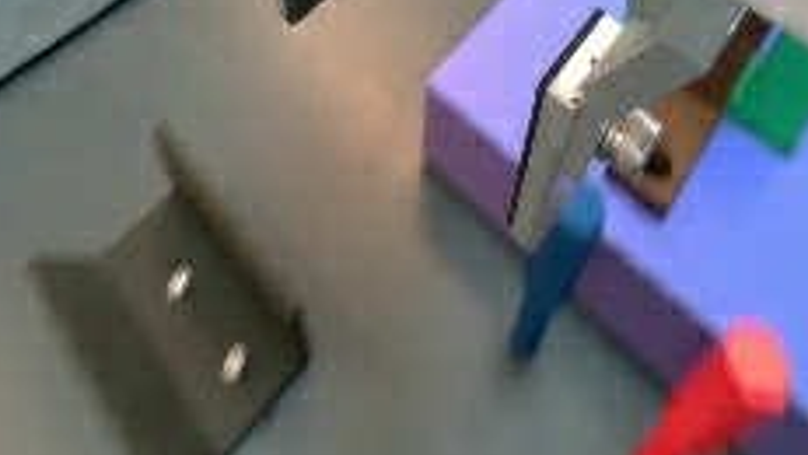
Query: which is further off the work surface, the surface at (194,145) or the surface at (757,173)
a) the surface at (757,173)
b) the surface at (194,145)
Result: a)
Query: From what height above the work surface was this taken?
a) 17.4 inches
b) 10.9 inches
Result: b)
